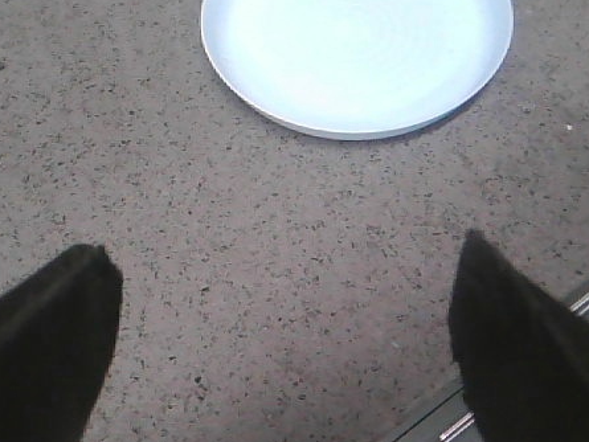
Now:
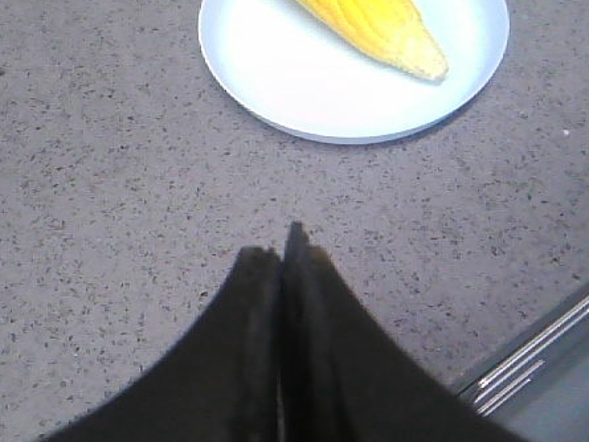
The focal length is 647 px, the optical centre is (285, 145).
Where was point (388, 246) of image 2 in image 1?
[390, 242]
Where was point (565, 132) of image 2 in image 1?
[568, 127]
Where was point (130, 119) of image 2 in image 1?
[131, 114]
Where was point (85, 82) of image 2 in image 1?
[86, 77]
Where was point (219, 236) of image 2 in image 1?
[220, 231]
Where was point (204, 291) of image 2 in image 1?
[206, 287]
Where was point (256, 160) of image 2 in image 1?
[257, 155]
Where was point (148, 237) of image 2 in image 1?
[150, 232]
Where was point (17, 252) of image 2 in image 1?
[19, 246]
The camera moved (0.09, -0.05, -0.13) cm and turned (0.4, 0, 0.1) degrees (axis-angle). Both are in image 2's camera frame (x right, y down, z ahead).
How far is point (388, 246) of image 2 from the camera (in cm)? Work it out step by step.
Match in image 1: (390, 242)
Lens distortion: small
Without the rotation = (390, 242) rotated by (-0.4, 0, -0.1) degrees = (390, 246)
Disparity in x = 390 − 388 = 2 px, too small to triangulate
Depth by eye ≈ 32.2 cm
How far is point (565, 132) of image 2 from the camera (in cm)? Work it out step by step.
Match in image 1: (568, 127)
Lens distortion: small
Without the rotation = (568, 127) rotated by (-0.4, 0, -0.1) degrees = (568, 131)
Disparity in x = 568 − 565 = 3 px, too small to triangulate
Depth by eye ≈ 35.5 cm
